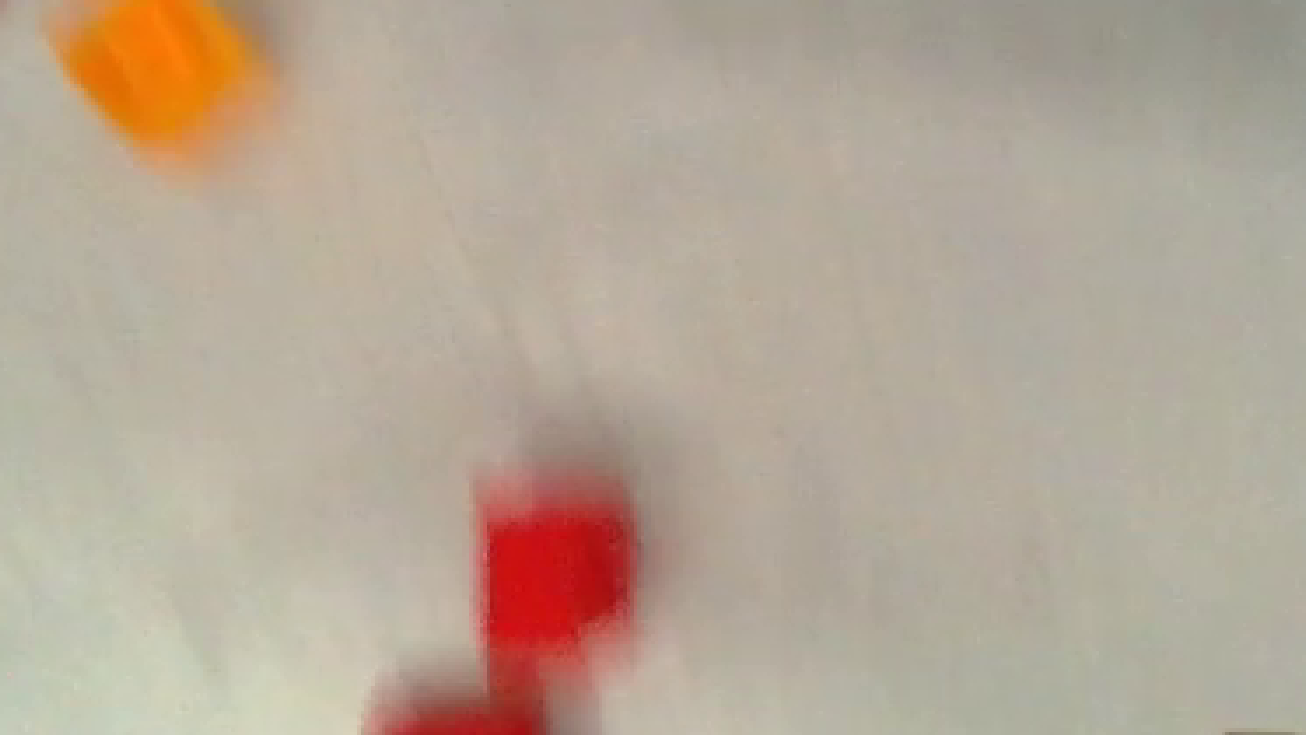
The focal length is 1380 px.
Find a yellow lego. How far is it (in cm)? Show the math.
Position in the image: (159, 61)
Opposite edges: (101, 1), (217, 117)
Size in pixels = √((217 − 101)² + (117 − 1)²) = 164 px
Real size ≈ 3.4 cm
Distance from the camera = focal length × real size ÷ size in pixels = 1380 × 3.4 ÷ 164 = 28.6 cm
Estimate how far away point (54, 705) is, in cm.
29.3
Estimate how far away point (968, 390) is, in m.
0.267
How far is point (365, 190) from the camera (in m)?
0.292
